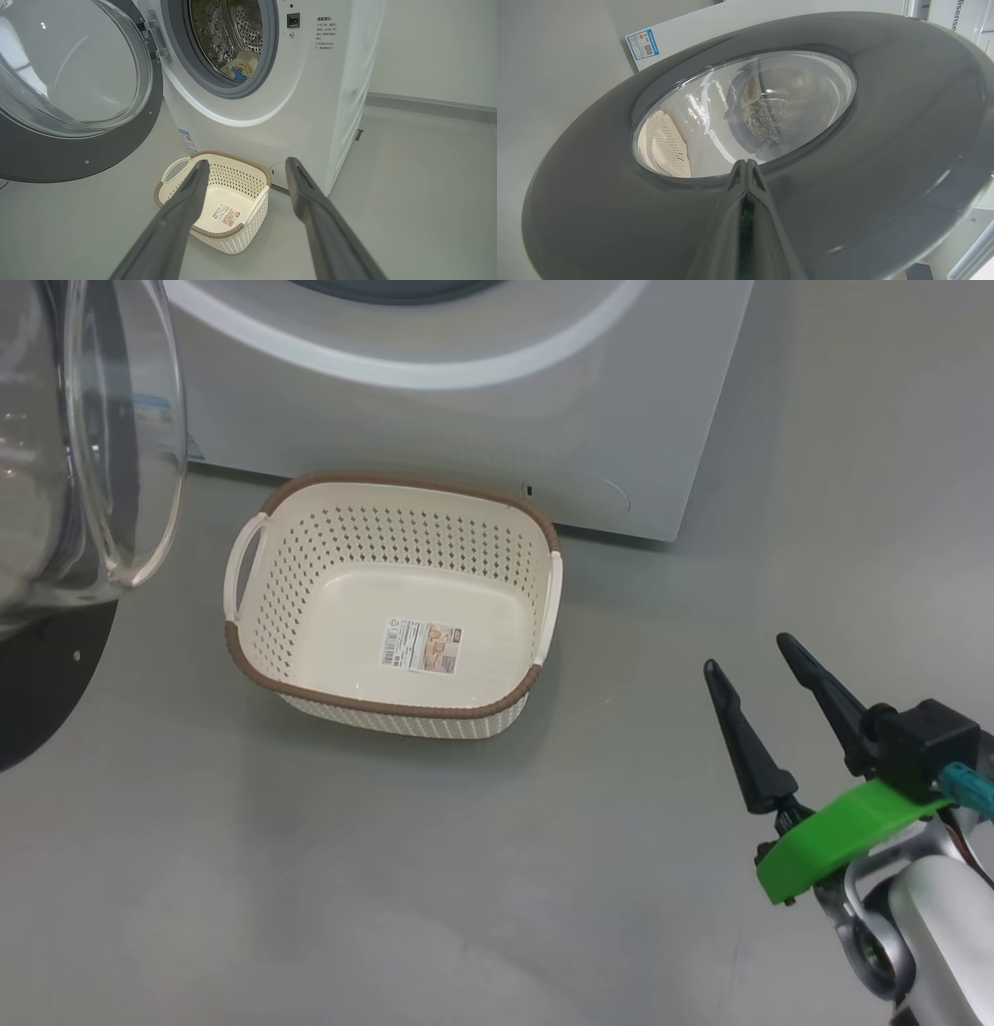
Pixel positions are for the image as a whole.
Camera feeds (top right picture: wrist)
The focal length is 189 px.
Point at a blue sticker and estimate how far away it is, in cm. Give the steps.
Pixel: (642, 43)
Edges: (638, 33), (646, 57)
Size in pixels = √((646 − 638)² + (57 − 33)²) = 25 px
Actual size ≈ 7.3 cm
Depth = focal length × actual size / size in pixels = 189 × 7.3 / 25 = 55.2 cm
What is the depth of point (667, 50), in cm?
52.7
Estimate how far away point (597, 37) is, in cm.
46.2
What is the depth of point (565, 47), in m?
0.406
